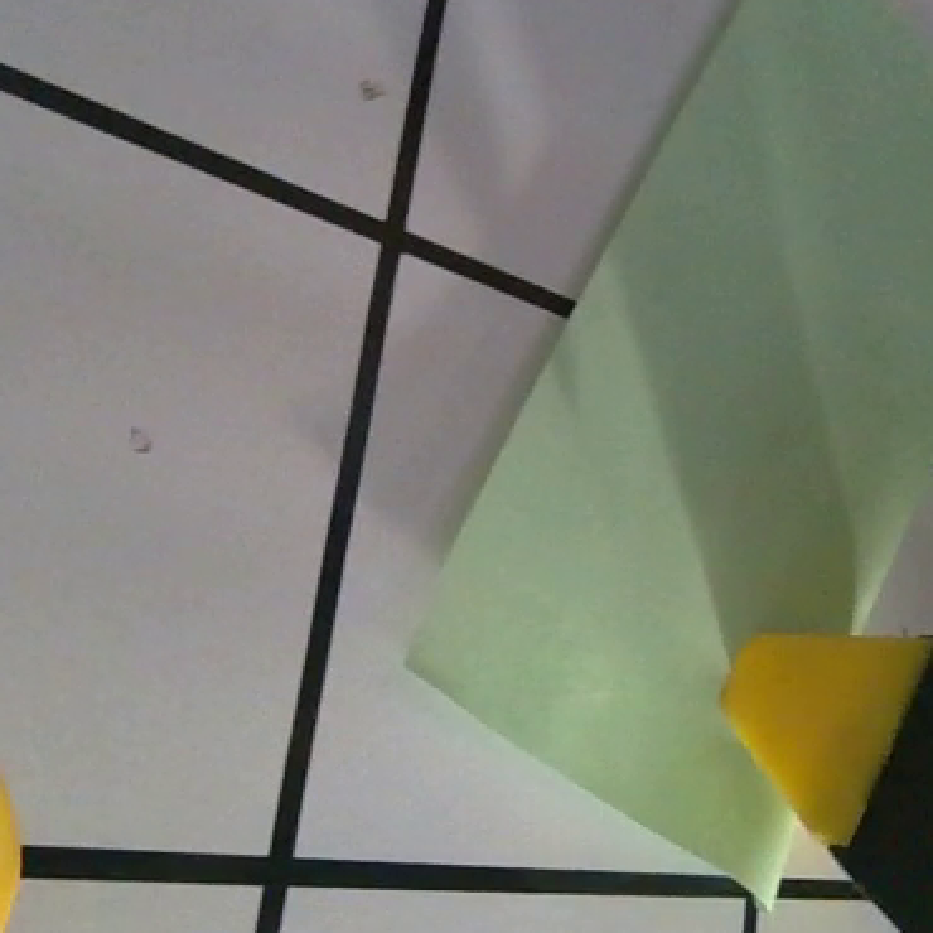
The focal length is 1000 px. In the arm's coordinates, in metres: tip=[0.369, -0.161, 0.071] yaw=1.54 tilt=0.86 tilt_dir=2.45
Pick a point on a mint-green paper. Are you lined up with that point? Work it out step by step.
Mint-green paper: at (709, 472)
Going straight down, the gripper lands at: (254, 752)
Offset right in the picture ~ 0.093 m
Offset up in the picture ~ 0.049 m
Picture right, in the arm's axes = (cos(yaw), sin(yaw)) = (cos(1.54), sin(1.54)) = (0.031, 1.000)
Picture up, in the arm's axes = (-sin(yaw), cos(yaw)) = (-1.000, 0.031)
Move = offset right * picture right + offset up * picture up = 0.093 * (0.031, 1.000) + 0.049 * (-1.000, 0.031) = (-0.046, 0.095) m
Goal = tip + move = (0.369, -0.161) + (-0.046, 0.095) = (0.323, -0.066) m
Length of the move = sqrt((-0.046)**2 + 0.095**2) = 0.106 m
Lined up (within 0.02 m)? 0.106 >= 0.02, so no
